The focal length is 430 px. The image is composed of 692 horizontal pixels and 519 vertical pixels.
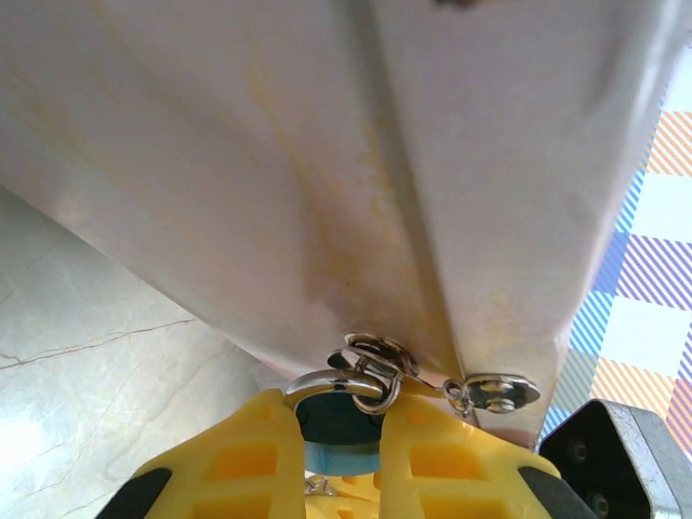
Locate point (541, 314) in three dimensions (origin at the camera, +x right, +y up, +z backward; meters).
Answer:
(0.030, -0.008, -0.064)

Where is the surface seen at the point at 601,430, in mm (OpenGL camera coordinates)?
(88, -57, -141)

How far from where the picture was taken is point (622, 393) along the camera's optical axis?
57.0 centimetres

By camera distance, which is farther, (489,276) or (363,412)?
(363,412)

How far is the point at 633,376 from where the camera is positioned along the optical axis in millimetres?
566

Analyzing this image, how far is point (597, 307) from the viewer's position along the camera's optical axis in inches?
23.40

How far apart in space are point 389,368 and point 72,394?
0.090 meters

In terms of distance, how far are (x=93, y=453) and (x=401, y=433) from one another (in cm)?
10.0

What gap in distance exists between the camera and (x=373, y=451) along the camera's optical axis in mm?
87

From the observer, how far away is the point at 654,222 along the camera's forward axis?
0.575 metres

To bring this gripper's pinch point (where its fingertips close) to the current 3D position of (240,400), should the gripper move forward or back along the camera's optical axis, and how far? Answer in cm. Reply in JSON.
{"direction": "forward", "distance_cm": 8.5}

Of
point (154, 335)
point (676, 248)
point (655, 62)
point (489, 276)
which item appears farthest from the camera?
point (676, 248)

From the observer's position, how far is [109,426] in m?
0.126

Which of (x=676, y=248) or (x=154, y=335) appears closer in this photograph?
(x=154, y=335)

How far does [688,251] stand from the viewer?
0.554 m

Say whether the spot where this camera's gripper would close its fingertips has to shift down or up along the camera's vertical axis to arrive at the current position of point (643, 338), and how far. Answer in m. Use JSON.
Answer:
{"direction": "down", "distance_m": 0.070}

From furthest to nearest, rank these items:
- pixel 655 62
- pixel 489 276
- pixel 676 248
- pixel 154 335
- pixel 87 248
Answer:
1. pixel 676 248
2. pixel 154 335
3. pixel 87 248
4. pixel 489 276
5. pixel 655 62

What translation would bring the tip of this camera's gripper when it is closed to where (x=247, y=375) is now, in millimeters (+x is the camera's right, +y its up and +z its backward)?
(-40, -13, -85)

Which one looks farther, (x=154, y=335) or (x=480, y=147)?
(x=154, y=335)

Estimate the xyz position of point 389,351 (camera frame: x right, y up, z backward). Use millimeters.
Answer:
(10, -17, -81)

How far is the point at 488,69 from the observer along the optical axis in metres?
0.039

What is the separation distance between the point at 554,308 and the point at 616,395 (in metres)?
0.641

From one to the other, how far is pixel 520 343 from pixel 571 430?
108 mm

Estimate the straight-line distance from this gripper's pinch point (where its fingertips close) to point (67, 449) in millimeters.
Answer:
81

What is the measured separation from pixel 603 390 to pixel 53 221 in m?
0.673

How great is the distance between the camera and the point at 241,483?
2.33 inches
